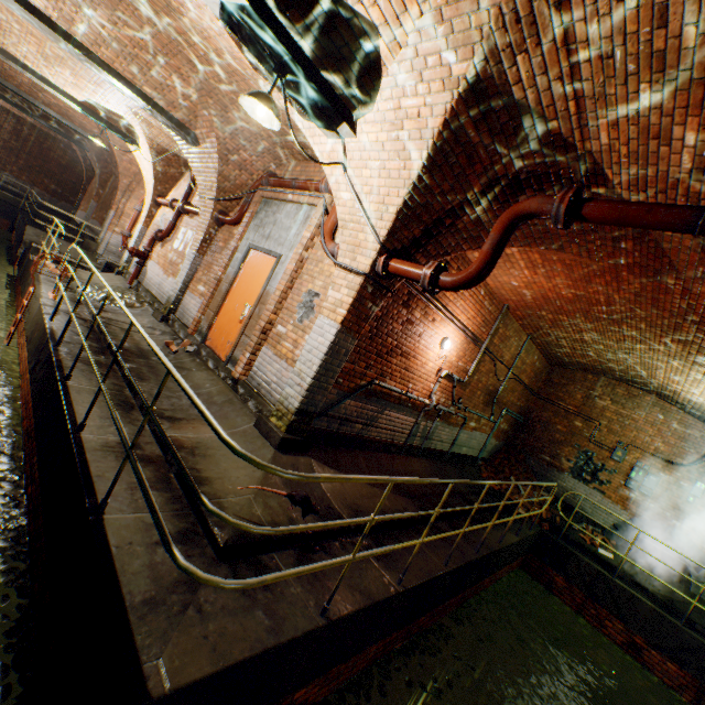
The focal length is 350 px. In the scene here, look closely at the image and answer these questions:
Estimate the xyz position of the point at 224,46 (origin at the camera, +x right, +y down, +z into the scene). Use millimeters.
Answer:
(-1624, -3868, 4461)

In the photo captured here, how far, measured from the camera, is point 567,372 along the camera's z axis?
11930 millimetres

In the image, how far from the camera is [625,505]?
1011 cm

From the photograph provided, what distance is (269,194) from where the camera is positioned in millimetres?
6965

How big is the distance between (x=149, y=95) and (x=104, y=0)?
176cm

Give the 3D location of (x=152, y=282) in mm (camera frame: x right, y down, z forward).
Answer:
(-5707, -1997, 10062)

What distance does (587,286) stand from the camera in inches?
234

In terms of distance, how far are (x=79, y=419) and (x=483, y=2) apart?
17.2ft

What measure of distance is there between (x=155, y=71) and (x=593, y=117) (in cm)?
668

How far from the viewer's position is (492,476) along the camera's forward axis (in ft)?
35.3

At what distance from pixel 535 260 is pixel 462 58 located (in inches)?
148

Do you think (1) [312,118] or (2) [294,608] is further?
(1) [312,118]

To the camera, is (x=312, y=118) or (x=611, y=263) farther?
(x=611, y=263)

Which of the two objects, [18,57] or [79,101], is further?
[79,101]

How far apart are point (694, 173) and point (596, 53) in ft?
4.52

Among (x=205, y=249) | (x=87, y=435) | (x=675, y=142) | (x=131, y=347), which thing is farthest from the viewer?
(x=205, y=249)

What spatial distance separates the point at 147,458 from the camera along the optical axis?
3.81 m

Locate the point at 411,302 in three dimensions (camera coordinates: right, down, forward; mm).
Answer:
(977, -831, 5844)

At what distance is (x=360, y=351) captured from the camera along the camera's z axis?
5473mm

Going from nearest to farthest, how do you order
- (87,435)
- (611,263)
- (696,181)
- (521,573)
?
(696,181)
(87,435)
(611,263)
(521,573)

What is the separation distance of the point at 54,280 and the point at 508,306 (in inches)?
439

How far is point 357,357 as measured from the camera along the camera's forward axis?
547 centimetres

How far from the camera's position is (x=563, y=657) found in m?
8.33
